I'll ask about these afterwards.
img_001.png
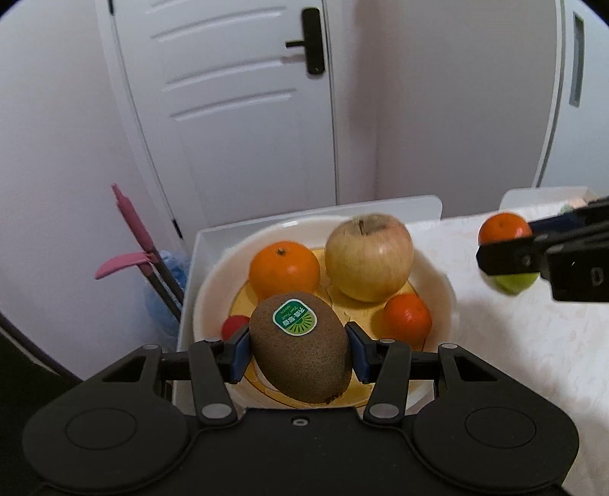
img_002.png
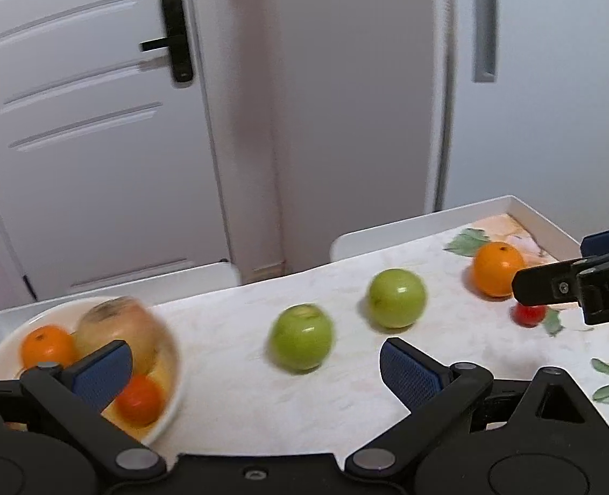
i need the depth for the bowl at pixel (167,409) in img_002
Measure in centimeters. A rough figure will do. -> 26
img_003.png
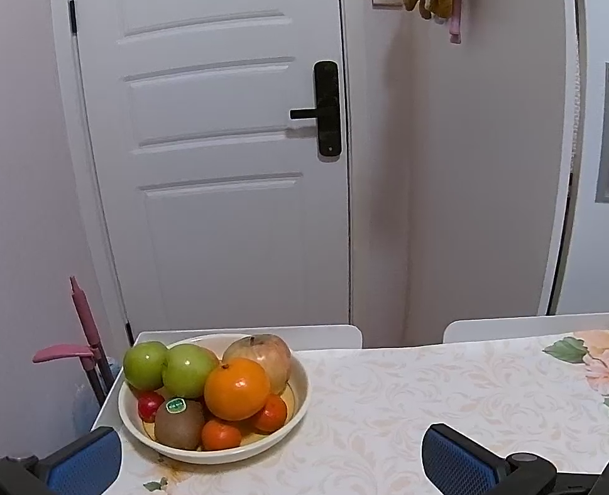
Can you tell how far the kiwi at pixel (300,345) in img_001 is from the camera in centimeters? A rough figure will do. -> 12
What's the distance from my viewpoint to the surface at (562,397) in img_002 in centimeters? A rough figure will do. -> 8
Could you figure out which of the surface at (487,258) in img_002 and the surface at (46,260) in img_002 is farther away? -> surface at (46,260) in img_002
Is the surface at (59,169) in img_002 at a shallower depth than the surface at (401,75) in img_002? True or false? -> false
